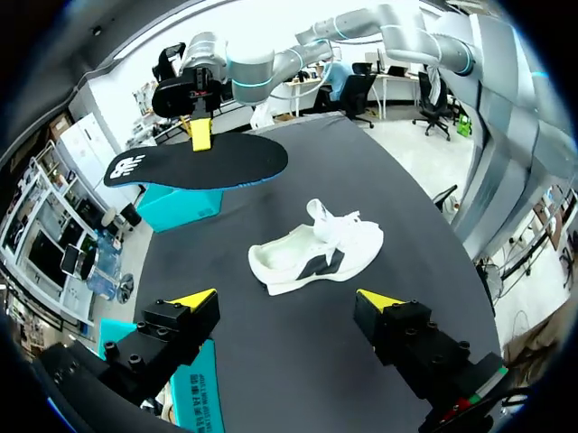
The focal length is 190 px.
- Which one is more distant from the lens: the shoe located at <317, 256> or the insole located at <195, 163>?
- the shoe
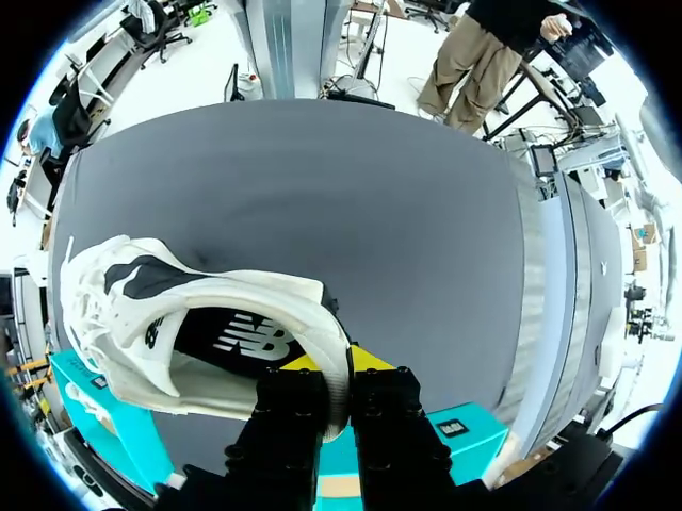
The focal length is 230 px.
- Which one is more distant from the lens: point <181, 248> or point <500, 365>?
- point <500, 365>
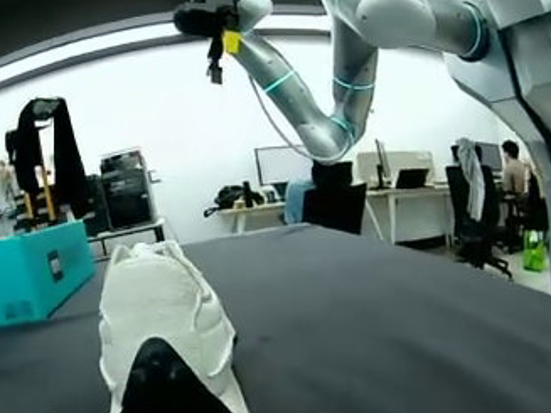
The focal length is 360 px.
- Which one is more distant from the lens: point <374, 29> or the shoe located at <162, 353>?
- point <374, 29>
